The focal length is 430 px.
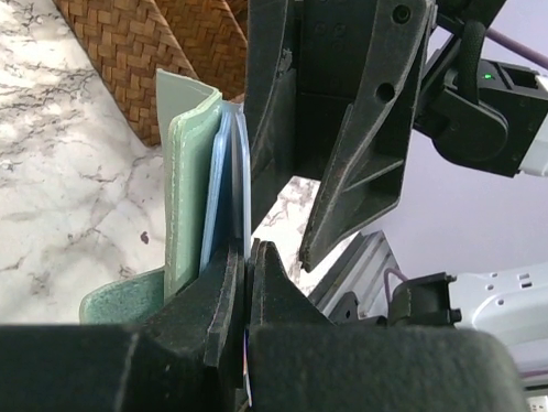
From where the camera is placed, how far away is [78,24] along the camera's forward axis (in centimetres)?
32.1

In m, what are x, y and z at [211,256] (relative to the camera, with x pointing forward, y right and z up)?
(0.126, -0.018, -0.015)

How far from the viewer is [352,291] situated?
581mm

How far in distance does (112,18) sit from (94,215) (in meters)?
0.14

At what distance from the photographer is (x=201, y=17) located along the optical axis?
1.301 feet

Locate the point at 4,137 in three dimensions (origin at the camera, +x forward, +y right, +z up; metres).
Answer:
(0.257, -0.164, 0.042)

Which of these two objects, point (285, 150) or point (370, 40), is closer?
point (370, 40)

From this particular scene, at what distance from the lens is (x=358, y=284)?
613 millimetres

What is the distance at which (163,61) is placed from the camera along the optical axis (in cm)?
31.1

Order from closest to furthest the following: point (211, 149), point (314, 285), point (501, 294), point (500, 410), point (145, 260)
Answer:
point (500, 410), point (211, 149), point (145, 260), point (501, 294), point (314, 285)

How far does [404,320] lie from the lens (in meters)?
0.42

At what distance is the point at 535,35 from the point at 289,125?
53.3cm

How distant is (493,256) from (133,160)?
23.21 inches

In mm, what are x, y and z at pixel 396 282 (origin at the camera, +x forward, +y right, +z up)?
(738, 209, -130)

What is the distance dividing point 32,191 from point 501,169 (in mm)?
301

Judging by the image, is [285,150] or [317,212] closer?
[317,212]

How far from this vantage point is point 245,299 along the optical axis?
0.12m

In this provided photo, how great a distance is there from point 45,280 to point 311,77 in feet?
0.63

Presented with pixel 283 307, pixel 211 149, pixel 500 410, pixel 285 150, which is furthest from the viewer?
pixel 285 150

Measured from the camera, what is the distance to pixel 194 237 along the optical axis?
123 millimetres

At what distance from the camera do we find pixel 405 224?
73.4 centimetres

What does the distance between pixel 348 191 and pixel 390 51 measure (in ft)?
0.20
